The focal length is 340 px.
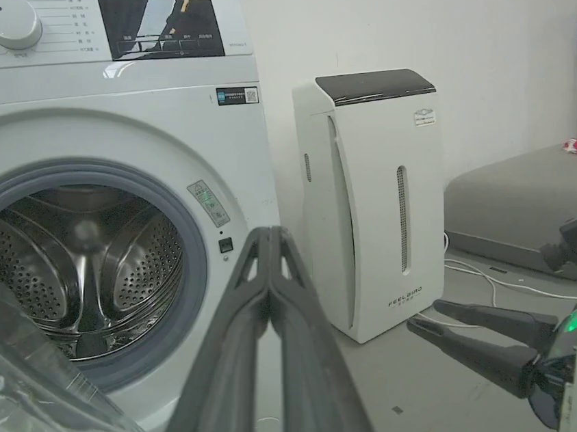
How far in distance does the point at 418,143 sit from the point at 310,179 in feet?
0.981

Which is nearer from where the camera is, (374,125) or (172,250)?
(172,250)

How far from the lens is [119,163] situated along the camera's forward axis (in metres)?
0.438

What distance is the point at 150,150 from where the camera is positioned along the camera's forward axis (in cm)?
45.3

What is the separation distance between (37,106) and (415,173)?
0.834 metres

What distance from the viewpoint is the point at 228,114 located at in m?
0.487

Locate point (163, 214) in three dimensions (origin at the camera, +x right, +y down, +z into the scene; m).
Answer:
(-0.188, -0.001, 0.496)

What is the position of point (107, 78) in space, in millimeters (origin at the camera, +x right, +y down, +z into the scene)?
(-225, -170, 402)

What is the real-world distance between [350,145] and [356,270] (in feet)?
1.093

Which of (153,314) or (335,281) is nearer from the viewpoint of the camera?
(153,314)

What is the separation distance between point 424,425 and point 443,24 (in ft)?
4.198

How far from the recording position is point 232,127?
1.618ft

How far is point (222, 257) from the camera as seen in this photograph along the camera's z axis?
21.11 inches

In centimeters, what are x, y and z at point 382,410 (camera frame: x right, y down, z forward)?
(21.3, 44.5, 76.2)

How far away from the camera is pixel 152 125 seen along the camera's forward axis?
0.435m

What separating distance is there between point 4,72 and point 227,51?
26.8cm

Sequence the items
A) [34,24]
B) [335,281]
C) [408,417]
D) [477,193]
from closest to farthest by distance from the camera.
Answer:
[34,24] → [408,417] → [335,281] → [477,193]

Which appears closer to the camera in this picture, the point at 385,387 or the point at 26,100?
the point at 26,100

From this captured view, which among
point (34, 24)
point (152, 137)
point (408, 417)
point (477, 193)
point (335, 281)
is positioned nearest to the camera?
point (34, 24)

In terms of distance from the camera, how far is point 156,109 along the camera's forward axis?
1.436ft

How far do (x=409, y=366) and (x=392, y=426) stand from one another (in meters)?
0.192

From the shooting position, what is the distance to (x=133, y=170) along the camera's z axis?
450mm

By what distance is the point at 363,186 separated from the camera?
84.6 cm
